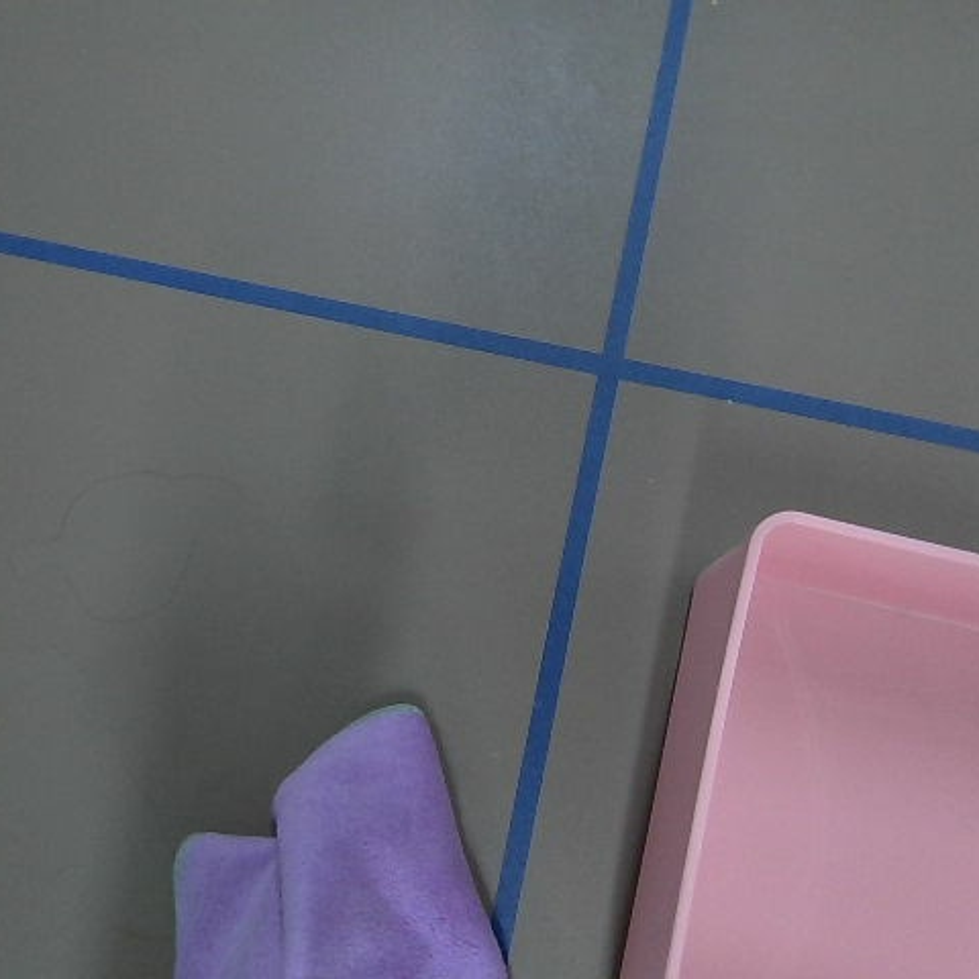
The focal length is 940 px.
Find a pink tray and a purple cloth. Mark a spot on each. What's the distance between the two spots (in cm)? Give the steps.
Pink tray: at (869, 814), depth ≈ 40.0 cm
Purple cloth: at (362, 886), depth ≈ 34.5 cm
Difference across the image ≈ 21.2 cm
Depth difference = 40.0 − 34.5 = 5.5 cm
Straight-line distance = √(difference across the image² + depth difference²) = √(21.2² + 5.5²) = 21.9 cm
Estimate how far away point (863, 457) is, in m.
0.428
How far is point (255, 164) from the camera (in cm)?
45.3
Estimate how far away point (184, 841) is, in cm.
40.4
